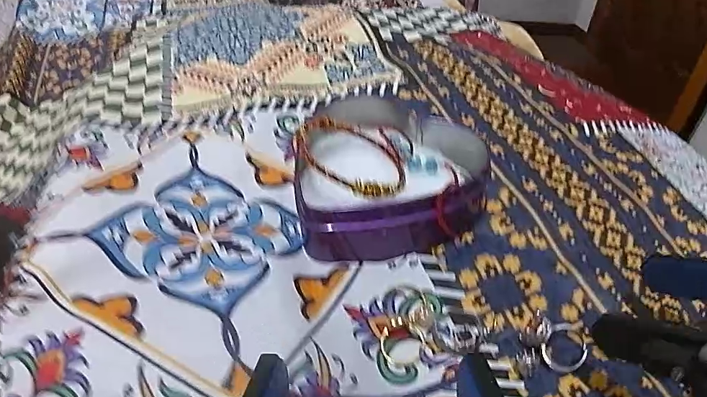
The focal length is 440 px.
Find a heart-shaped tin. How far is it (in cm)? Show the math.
Position in the image: (392, 216)
Edge pixels: (296, 177), (484, 181)
Apparent size = √((484 − 296)² + (181 − 177)²) = 188 px
Physical size ≈ 8.7 cm
Distance from the camera = focal length × physical size ÷ apparent size = 440 × 8.7 ÷ 188 = 20.4 cm
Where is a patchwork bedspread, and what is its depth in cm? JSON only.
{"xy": [143, 223], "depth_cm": 19.0}
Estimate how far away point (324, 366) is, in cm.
15.4
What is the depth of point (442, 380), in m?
0.168
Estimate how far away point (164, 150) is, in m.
0.239
